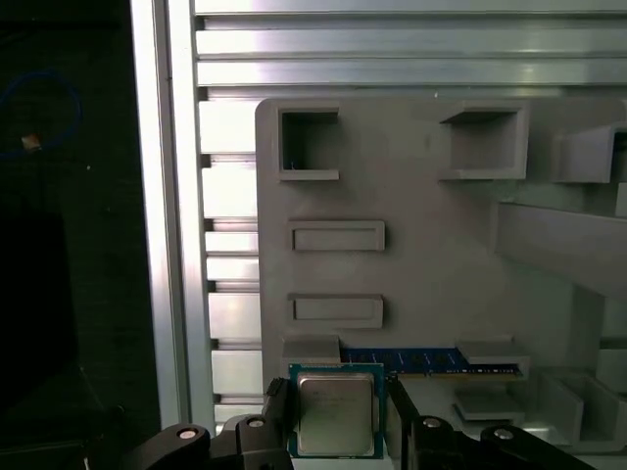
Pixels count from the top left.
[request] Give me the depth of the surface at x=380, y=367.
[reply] Around 5.8 in.
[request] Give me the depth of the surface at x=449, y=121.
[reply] Around 8.7 in.
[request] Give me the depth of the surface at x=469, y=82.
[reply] Around 9.0 in.
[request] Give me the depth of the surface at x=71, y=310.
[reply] Around 44.8 in.
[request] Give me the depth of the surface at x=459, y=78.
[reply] Around 9.0 in.
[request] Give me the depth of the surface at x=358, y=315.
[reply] Around 9.3 in.
